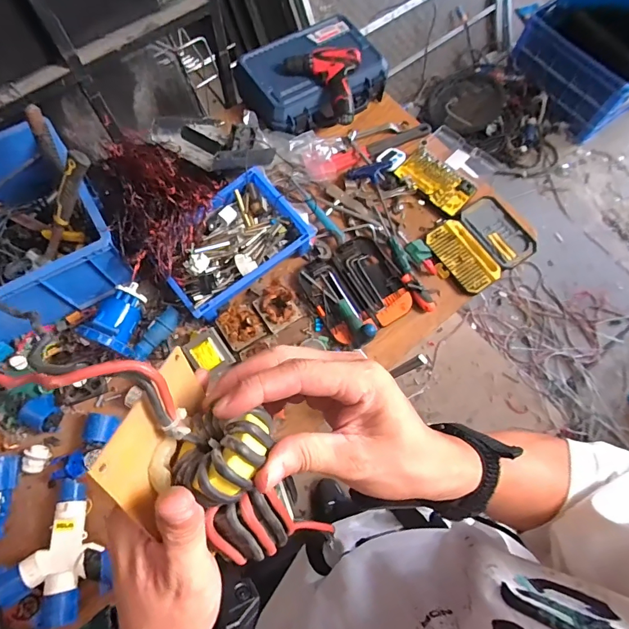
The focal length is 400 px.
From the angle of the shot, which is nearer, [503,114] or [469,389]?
[469,389]

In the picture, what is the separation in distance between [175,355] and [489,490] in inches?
8.43

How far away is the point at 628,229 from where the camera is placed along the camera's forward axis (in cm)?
217.8

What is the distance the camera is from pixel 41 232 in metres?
0.847

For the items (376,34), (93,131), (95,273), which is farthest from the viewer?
(376,34)

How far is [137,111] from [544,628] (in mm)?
1518

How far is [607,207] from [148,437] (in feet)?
8.877

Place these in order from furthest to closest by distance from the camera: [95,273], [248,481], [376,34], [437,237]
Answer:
[376,34], [437,237], [95,273], [248,481]

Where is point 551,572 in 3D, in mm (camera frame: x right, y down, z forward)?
(178, 194, 304)

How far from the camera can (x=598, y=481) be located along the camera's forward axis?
321 millimetres

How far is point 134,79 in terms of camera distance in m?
1.232

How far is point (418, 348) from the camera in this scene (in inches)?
65.29

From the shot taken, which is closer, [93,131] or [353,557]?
[353,557]

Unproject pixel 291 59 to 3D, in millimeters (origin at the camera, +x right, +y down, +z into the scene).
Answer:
(-58, -635, 1008)

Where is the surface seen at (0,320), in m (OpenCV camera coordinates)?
(-0.630, 0.013, 0.810)

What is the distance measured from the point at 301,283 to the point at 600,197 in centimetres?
215.3

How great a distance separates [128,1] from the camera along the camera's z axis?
3.028 ft

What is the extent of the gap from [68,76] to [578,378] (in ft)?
6.711

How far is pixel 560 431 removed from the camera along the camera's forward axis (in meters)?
1.553

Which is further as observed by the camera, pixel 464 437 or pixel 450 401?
pixel 450 401

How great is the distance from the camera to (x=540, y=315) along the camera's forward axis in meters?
1.868

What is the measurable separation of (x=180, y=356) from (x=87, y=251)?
2.174 feet

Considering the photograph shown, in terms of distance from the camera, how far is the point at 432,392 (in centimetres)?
160.6
